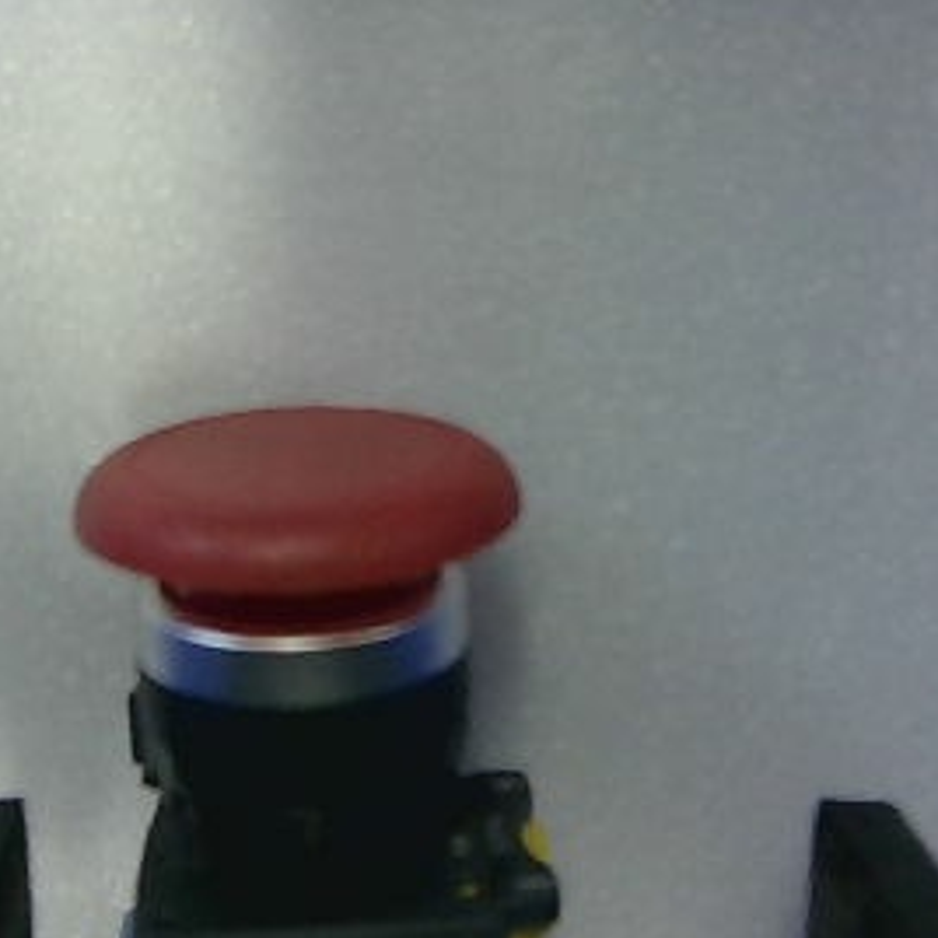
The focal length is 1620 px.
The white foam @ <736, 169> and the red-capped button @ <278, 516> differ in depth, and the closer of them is the red-capped button.
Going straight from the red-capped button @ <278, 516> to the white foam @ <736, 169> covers 6 centimetres.
